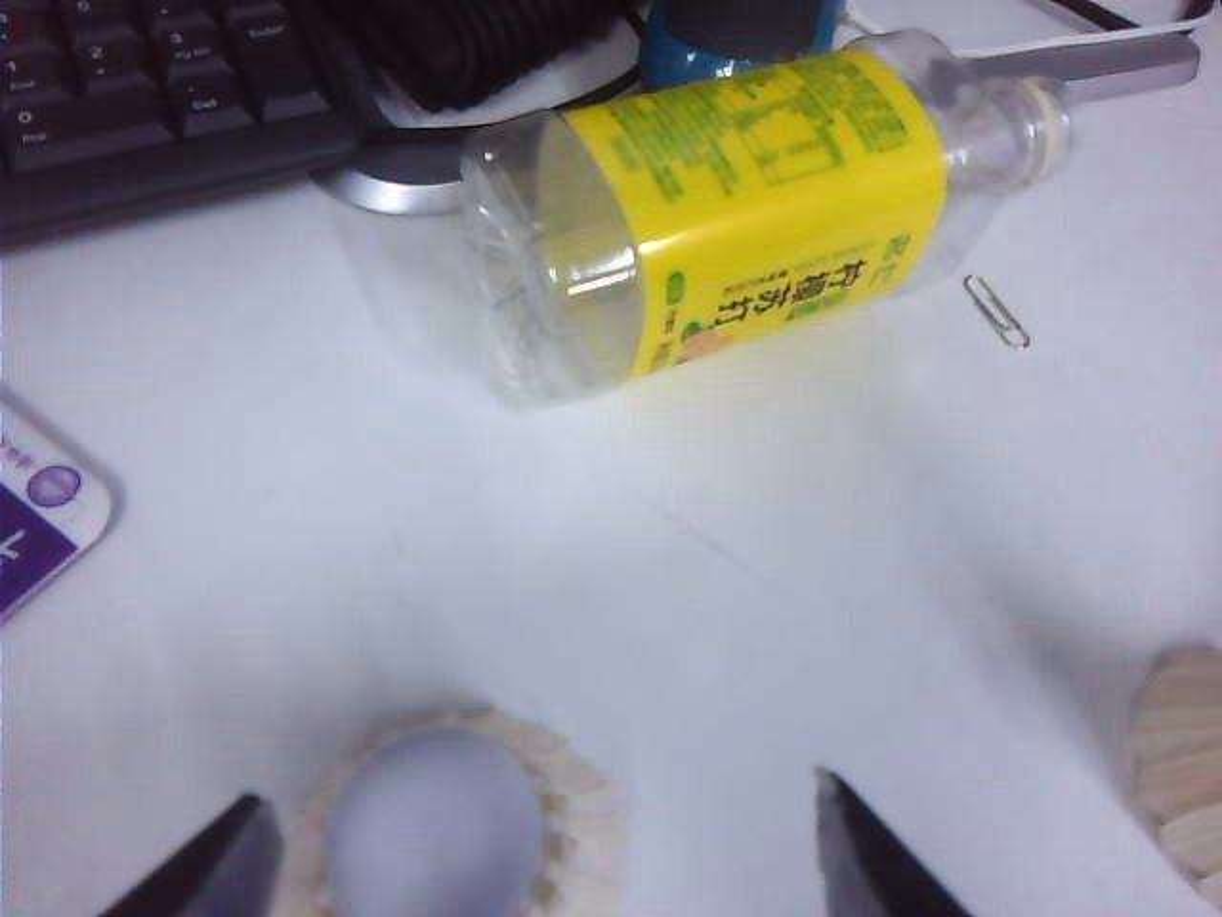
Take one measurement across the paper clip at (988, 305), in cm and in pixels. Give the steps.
True span ≈ 2.8 cm
Endpoints: (965, 277), (1024, 349)
Span in the image = √((1024 − 965)² + (349 − 277)²) = 93 px
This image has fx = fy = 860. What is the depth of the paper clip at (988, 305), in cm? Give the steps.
Distance = focal length × true span / span in the image = 860 × 2.8 / 93 = 25.9 cm
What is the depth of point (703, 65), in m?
0.25
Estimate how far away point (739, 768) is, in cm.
18.7
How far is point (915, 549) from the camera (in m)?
0.22
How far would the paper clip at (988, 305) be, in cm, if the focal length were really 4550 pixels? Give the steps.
Distance = focal length × true span / span in the image = 4550 × 2.8 / 93 = 137.0 cm
